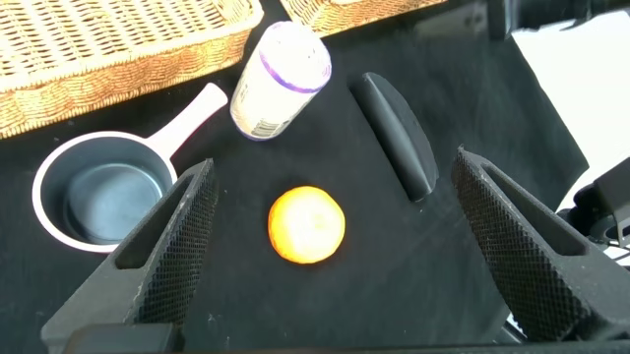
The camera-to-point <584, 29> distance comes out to 24 inches.
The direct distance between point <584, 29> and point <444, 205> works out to 20 inches.
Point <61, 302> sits 9 inches from the camera.
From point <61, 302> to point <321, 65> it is 11 inches.
